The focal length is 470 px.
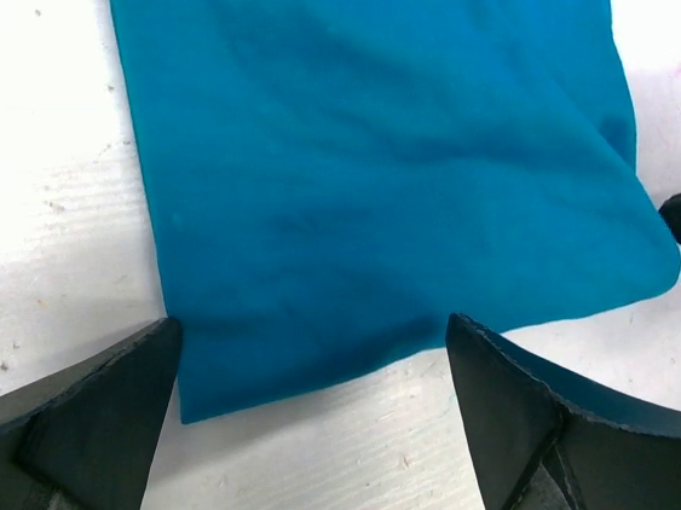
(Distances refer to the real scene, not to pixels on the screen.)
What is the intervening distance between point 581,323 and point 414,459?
0.106 m

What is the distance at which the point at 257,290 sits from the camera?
6.25 inches

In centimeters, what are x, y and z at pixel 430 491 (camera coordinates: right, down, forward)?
(3.7, 9.8, 19.6)

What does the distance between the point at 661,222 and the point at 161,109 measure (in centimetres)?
18.9

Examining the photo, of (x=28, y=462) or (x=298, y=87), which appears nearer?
(x=28, y=462)

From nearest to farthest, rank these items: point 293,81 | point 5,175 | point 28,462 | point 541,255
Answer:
point 28,462, point 5,175, point 293,81, point 541,255

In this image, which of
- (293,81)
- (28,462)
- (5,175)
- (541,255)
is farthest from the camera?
(541,255)

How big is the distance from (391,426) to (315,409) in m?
0.034

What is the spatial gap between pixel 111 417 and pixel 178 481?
70 millimetres

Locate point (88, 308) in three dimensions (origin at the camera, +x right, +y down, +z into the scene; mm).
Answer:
(-78, 17, 146)

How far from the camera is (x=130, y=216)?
14.9 centimetres

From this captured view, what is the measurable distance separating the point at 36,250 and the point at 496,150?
0.157 metres

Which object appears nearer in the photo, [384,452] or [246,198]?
[246,198]

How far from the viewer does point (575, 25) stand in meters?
0.199

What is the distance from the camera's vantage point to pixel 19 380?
139 mm

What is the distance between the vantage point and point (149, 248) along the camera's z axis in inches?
5.97

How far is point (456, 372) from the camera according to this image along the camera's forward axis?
0.459 feet

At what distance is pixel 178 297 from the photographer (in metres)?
0.151

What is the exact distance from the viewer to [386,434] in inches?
7.38

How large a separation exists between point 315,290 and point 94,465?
87 millimetres

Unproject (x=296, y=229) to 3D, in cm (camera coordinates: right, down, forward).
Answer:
(-1.5, -0.9, 16.3)

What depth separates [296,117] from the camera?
0.529 ft

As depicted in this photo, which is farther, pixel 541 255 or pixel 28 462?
pixel 541 255
